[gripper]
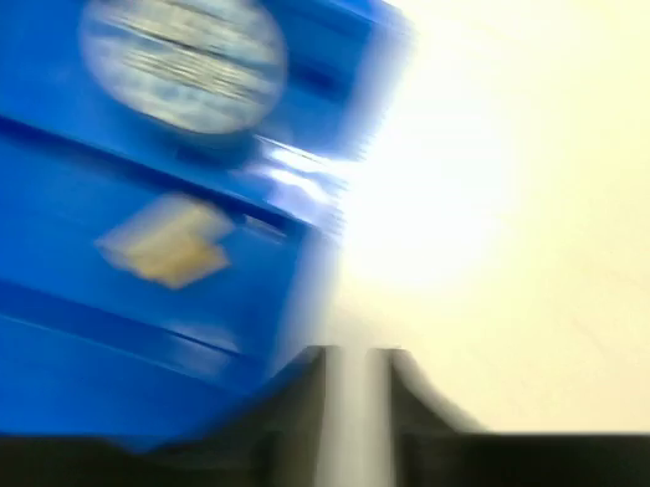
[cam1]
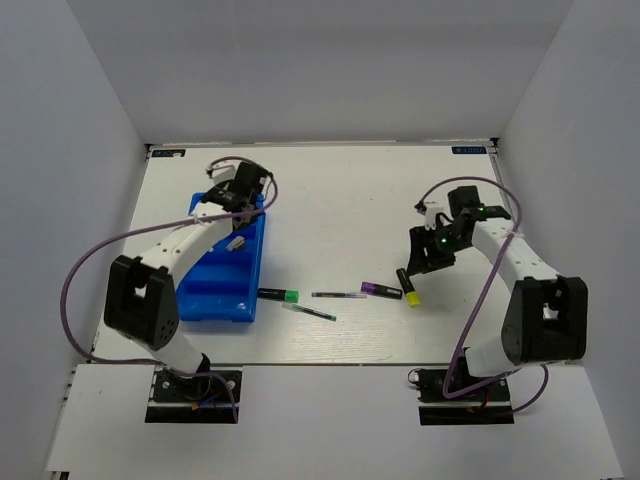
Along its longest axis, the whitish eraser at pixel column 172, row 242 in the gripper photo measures 65 mm.
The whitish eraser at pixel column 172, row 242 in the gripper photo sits 252 mm from the camera.
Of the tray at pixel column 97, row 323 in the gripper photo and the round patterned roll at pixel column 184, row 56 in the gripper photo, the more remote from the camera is the tray.
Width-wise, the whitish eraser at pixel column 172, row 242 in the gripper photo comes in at 45 mm.
